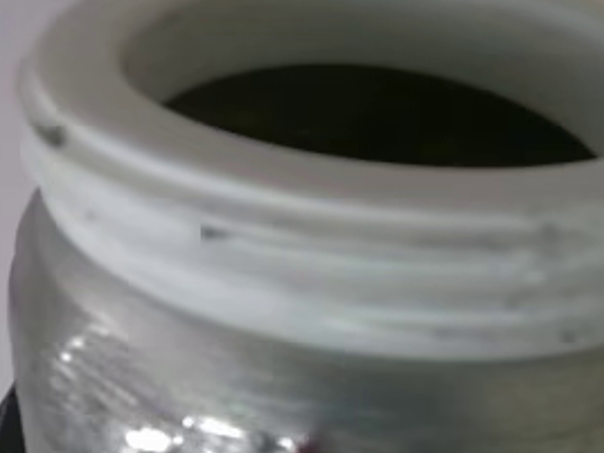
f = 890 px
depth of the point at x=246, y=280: 5.3 cm
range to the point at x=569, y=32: 6.7 cm
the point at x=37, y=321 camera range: 5.7 cm
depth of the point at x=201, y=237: 5.2 cm
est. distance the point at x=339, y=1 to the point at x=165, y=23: 1.3 cm
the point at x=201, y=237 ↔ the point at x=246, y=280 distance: 0.4 cm
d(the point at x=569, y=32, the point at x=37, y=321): 4.2 cm
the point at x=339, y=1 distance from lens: 6.7 cm
